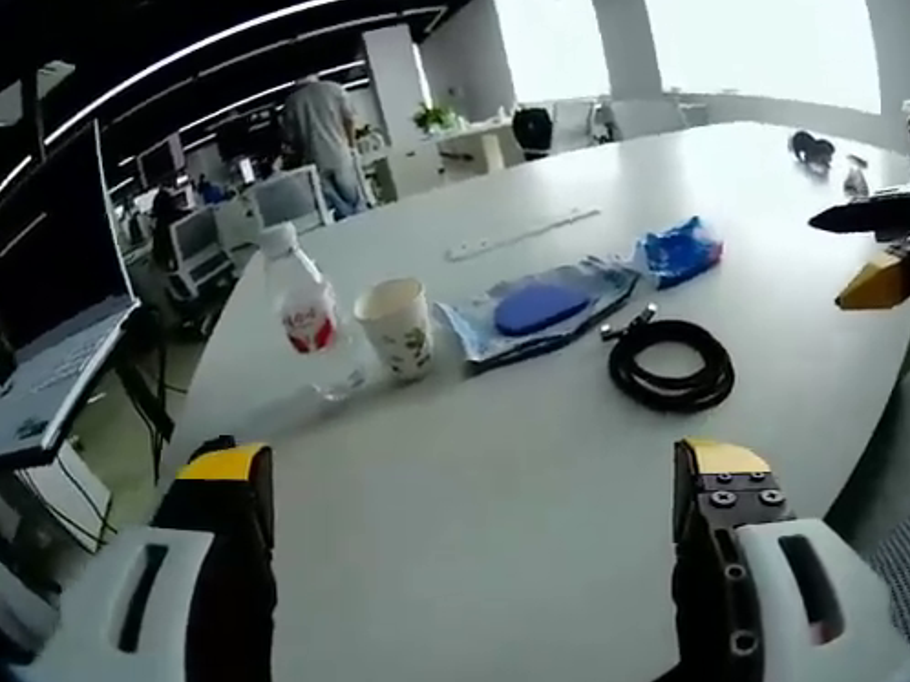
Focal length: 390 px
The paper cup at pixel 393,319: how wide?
5.7cm
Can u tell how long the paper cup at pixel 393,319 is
9.8cm
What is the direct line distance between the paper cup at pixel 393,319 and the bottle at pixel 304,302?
8.0cm
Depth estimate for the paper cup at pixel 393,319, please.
33.1cm
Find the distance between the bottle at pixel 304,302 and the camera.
31.6cm
